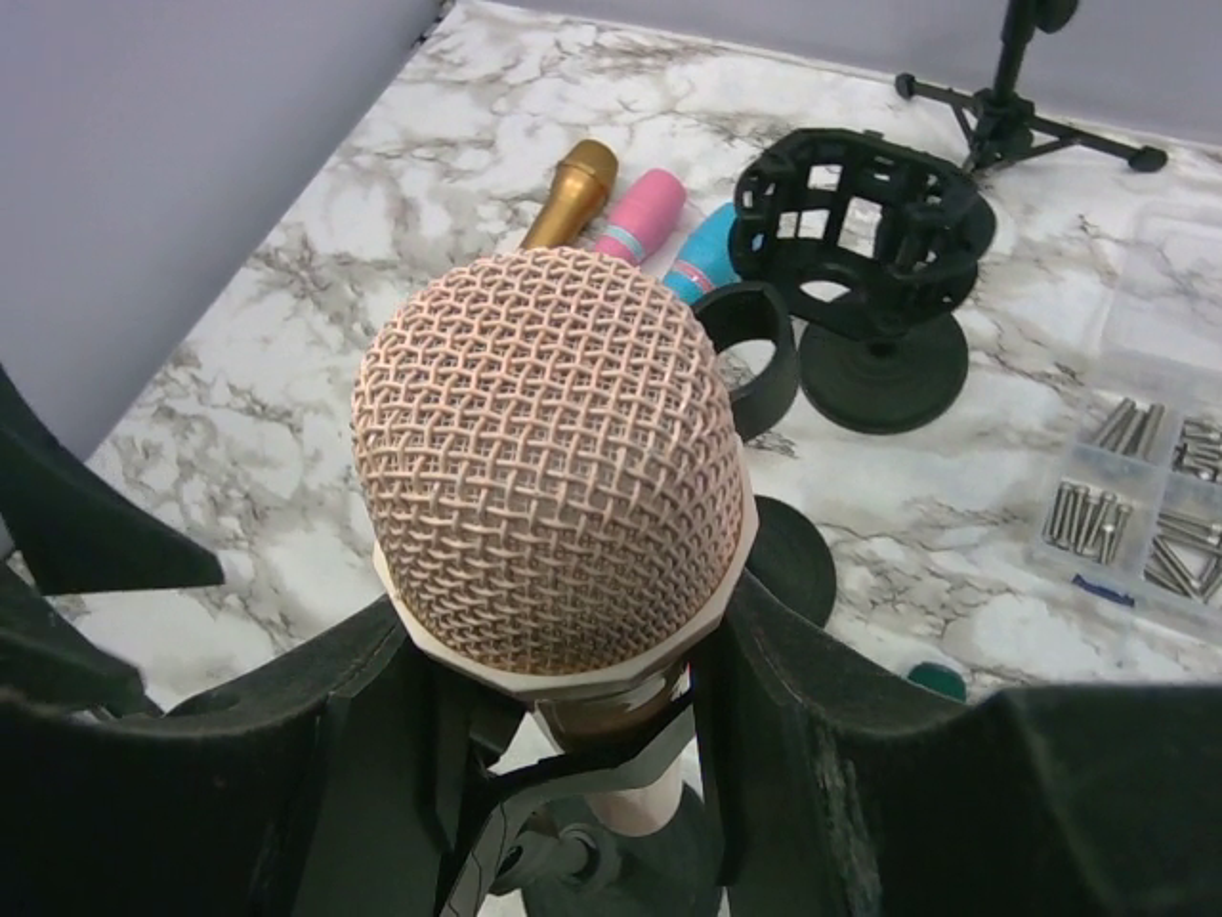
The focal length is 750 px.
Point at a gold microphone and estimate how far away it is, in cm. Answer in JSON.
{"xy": [583, 182], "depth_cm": 58.9}
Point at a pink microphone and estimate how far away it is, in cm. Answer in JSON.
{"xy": [642, 220], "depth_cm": 55.8}
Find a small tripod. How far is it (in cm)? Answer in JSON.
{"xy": [999, 138], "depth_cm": 48.8}
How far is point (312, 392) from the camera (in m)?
0.623
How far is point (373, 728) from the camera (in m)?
0.081
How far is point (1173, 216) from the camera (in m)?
0.497
